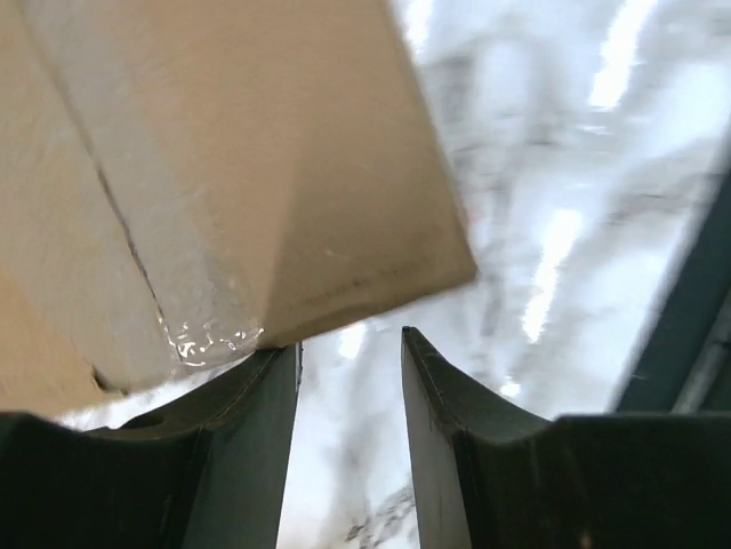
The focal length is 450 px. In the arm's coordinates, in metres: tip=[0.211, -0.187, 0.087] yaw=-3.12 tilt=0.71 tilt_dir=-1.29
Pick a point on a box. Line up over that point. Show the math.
Box: at (226, 188)
Going straight down, the gripper lands at: (387, 289)
Gap right in the picture ≈ -0.023 m
Gap up in the picture ≈ 0.049 m
Picture right, in the arm's axes = (cos(yaw), sin(yaw)) = (cos(-3.12), sin(-3.12)) = (-1.000, -0.022)
Picture up, in the arm's axes = (-sin(yaw), cos(yaw)) = (0.022, -1.000)
Move = gap right × picture right + gap up × picture up = -0.023 × (-1.000, -0.022) + 0.049 × (0.022, -1.000) = (0.024, -0.048) m
Goal = tip + move = (0.211, -0.187) + (0.024, -0.048) = (0.235, -0.235) m
Length of the move = √(0.024² + (-0.048)²) = 0.054 m
Lined up before the move (within 0.02 m)? 0.054 ≥ 0.02, so no
